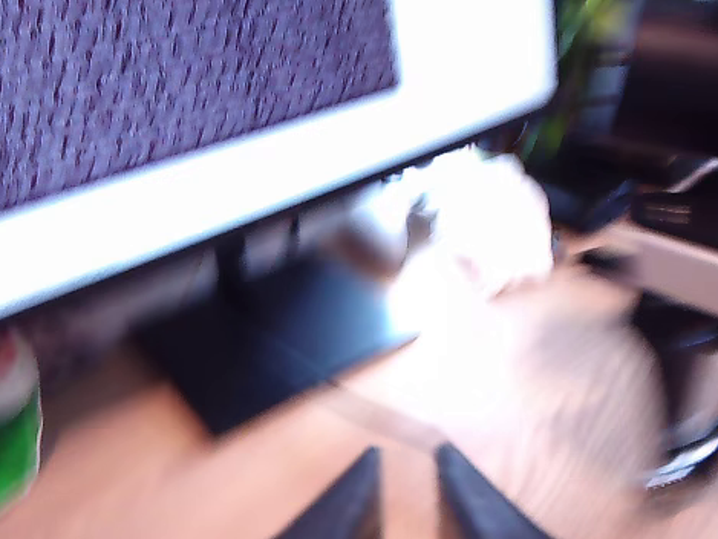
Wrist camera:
> Judging from the image, how far is point (299, 530) from point (86, 20) in millimetres? Roughly is fine. Just the number.
357
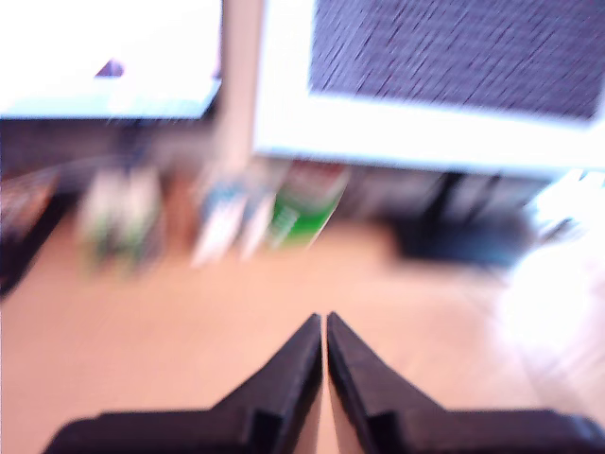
> Judging from the image, how far is point (401, 338) from point (164, 102) in millimetres? Roughly is fine. Just the number.
390
